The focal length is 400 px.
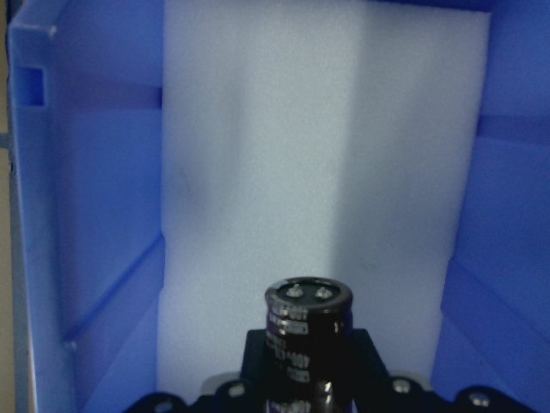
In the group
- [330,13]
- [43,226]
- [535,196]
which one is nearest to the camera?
[43,226]

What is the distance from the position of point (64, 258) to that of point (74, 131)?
0.155 ft

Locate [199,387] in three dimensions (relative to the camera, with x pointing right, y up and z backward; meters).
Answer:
(-0.057, -0.131, -0.284)

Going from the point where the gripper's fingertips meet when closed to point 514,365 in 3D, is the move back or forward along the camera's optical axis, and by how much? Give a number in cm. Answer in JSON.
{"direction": "forward", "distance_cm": 3.8}

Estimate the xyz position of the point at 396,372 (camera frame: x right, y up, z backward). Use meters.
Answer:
(0.034, -0.050, -0.117)

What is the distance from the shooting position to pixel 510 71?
21.5cm

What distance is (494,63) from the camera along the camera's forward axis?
0.747ft

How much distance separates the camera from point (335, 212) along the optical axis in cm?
25.8

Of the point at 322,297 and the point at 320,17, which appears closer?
the point at 322,297

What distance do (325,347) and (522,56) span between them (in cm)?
18.4

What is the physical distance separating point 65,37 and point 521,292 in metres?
0.228

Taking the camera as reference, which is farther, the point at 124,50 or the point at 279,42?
the point at 279,42

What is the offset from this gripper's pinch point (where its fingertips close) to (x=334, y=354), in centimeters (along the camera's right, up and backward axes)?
(0.7, 1.1, 3.1)

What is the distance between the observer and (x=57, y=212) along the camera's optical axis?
0.459 feet

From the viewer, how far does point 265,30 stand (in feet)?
0.752

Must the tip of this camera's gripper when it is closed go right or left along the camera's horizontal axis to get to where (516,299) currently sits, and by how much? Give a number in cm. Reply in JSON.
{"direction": "right", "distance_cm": 10.9}

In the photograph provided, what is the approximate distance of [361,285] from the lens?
271mm

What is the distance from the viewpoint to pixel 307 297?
13.7cm

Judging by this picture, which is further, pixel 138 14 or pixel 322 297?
pixel 138 14

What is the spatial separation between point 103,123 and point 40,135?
0.041 m

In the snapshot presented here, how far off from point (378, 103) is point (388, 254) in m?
0.098

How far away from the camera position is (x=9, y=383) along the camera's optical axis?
292 mm

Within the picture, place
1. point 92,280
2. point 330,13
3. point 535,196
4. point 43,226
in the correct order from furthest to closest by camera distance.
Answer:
point 330,13, point 535,196, point 92,280, point 43,226

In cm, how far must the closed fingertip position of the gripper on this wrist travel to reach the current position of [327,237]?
11.1

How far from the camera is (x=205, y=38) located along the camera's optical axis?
0.230 m

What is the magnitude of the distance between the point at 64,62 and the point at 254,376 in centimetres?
12.2

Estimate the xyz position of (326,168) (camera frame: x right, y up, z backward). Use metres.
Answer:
(0.029, 0.023, -0.251)
